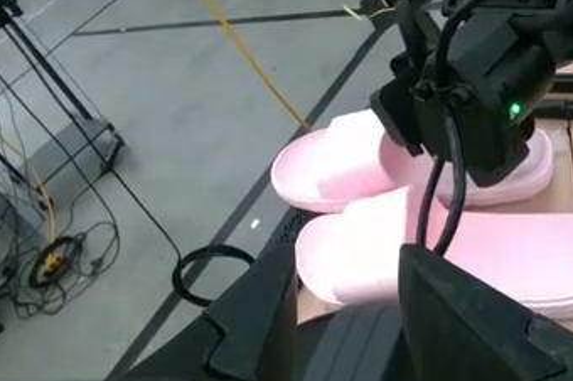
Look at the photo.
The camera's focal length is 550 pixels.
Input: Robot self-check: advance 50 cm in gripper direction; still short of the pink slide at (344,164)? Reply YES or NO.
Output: NO
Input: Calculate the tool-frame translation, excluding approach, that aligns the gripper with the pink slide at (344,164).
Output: right: 3.8 cm; down: 12.5 cm
